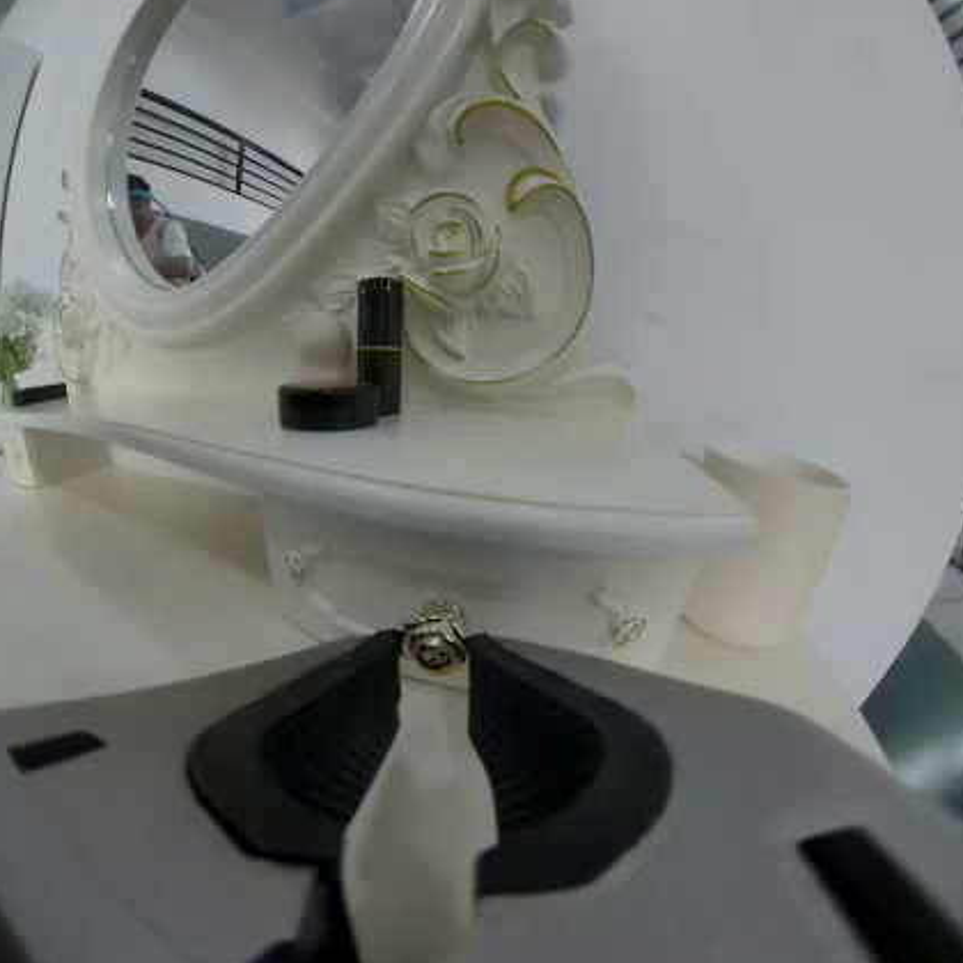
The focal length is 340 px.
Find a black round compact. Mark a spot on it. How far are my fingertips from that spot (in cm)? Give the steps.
Where the fingertips would meet: at (412, 633), depth ≈ 10.7 cm
Black round compact: at (329, 409), depth ≈ 15.1 cm
Ahead = object depth - fingertip depth = 15.1 - 10.7 = 4.4 cm
Right of the fingertips ≈ -4.0 cm
Down from the fingertips ≈ -8.1 cm
Distance = √(ahead² + right² + down²) = √(4.4² + (-4.0)² + (-8.1)²) = 10.0 cm
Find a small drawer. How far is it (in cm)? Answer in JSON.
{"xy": [484, 581], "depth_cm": 11.9}
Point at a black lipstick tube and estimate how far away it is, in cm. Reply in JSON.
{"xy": [381, 347], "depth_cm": 17.8}
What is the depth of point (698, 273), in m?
0.162
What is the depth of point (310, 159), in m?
0.198
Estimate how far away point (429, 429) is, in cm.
16.3
